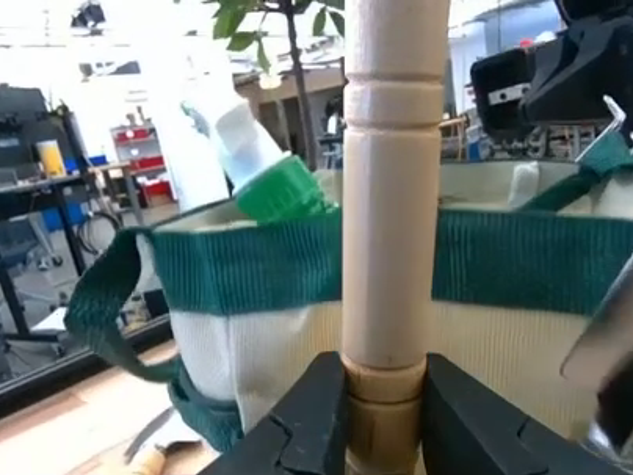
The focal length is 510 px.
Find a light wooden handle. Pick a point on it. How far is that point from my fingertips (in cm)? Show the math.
Where the fingertips would meet: at (384, 375), depth ≈ 11.0 cm
Light wooden handle: at (392, 204), depth ≈ 8.3 cm
Ahead = object depth − fingertip depth = 8.3 − 11.0 = -2.7 cm
Right of the fingertips ≈ -0.1 cm
Down from the fingertips ≈ -3.2 cm
Straight-line distance = √(ahead² + right² + down²) = √((-2.7)² + (-0.1)² + (-3.2)²) = 4.2 cm
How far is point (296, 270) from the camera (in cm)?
11.9
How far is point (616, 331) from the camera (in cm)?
9.4
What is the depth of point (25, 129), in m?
2.654
